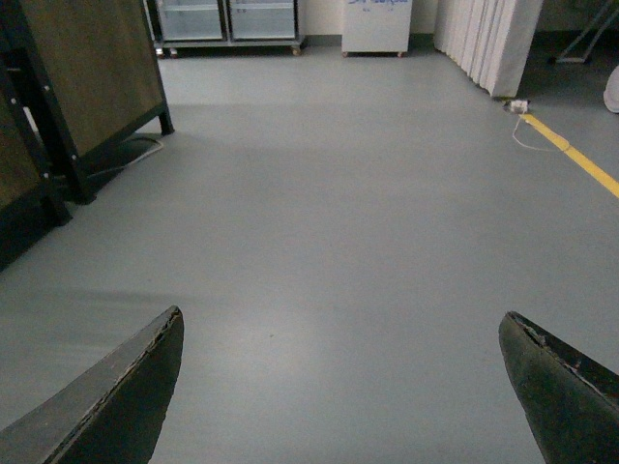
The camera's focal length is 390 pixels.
(1) Which is more close to camera, pixel (587,418) or pixel (274,354)?
Solution: pixel (587,418)
(2) What's the camera depth reading for pixel (537,422)? Measure in millimetres. Leave out the unit.
Solution: 86
(3) From the camera, how far is pixel (560,443)? Measure in millimetres. Leave out the unit.
Solution: 79
(4) How much distance separates the camera from pixel (155,380)? Measure in millimetres. Leave out the unit.
Solution: 83
(5) Looking at this photo, what's the depth of pixel (102,403)? Measure in millimetres. Leave out the unit.
Solution: 67
